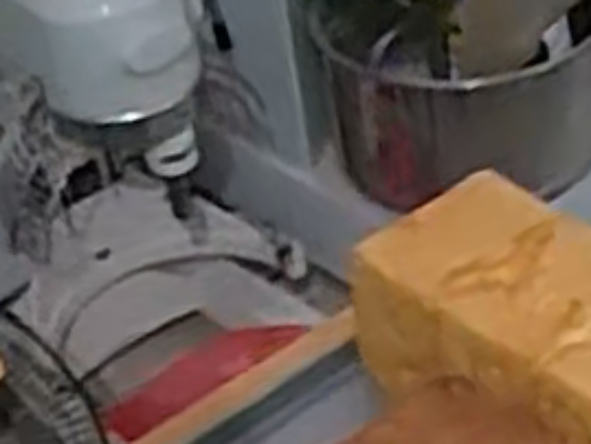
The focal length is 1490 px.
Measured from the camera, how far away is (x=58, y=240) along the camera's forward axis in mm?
1712

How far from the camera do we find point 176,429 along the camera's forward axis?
2.993ft

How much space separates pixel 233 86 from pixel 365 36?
0.18 m

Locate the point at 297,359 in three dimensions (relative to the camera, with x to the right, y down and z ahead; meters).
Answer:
(0.002, 0.086, 0.935)

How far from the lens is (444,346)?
823 millimetres

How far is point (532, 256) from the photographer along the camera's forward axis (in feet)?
2.82

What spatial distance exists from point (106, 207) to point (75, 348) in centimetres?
22.9

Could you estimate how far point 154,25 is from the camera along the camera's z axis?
1.45 meters

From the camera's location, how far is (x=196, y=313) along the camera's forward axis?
1.94 meters

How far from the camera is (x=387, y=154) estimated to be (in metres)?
1.92

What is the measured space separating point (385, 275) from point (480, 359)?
0.10 metres

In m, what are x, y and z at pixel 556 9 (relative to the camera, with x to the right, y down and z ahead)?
(0.307, -0.249, 1.731)

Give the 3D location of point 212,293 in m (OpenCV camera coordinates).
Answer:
(-0.105, 0.091, 1.916)

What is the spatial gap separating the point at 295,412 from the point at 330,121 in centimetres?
100.2

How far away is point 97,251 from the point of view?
178.4 centimetres

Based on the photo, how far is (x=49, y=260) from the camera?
172.6 cm
